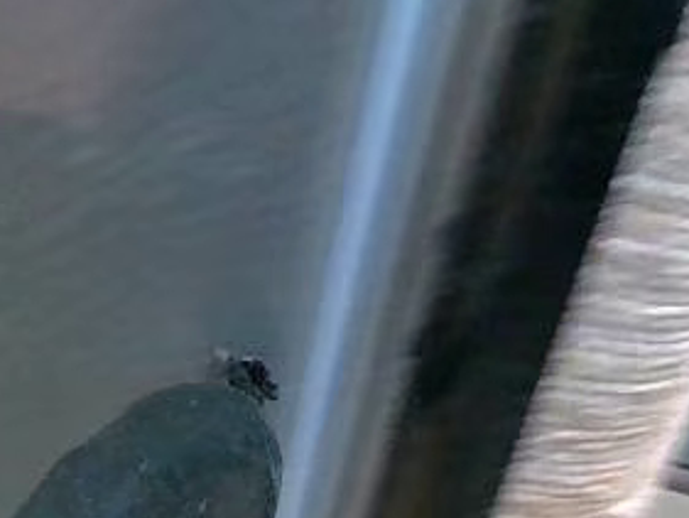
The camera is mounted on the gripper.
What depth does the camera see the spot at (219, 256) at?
10.6 centimetres

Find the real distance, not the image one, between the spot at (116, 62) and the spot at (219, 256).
2.2 centimetres

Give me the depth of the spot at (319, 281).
10.6 centimetres

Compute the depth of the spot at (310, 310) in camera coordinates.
10.8 centimetres

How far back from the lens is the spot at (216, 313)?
11.0 centimetres

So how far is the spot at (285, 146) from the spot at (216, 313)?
2.1 centimetres

